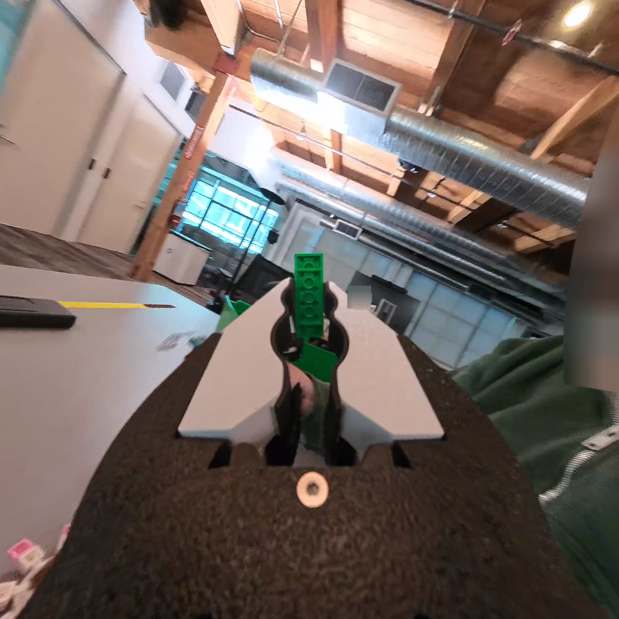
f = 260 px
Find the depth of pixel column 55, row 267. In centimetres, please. Depth: 252.5cm.
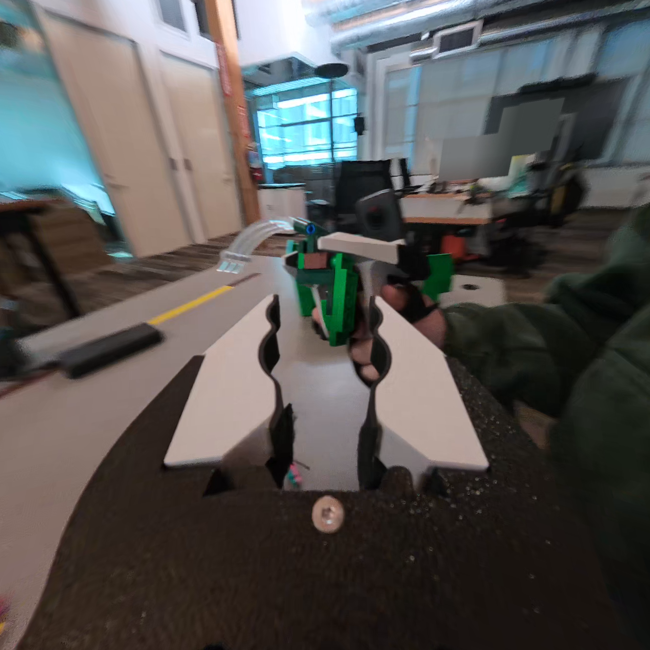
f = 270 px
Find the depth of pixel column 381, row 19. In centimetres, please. Depth: 395.7cm.
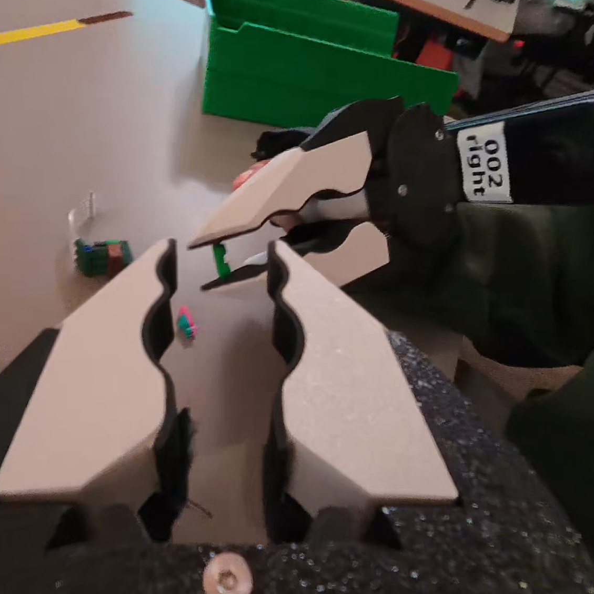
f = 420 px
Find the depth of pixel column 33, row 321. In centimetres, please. Depth: 23.5cm.
